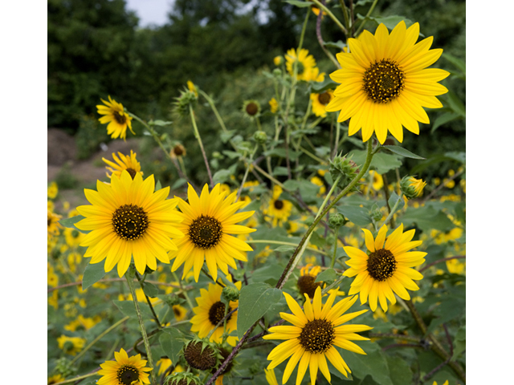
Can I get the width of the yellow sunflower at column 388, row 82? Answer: around 0.09 metres
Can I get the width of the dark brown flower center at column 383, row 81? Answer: around 0.03 metres
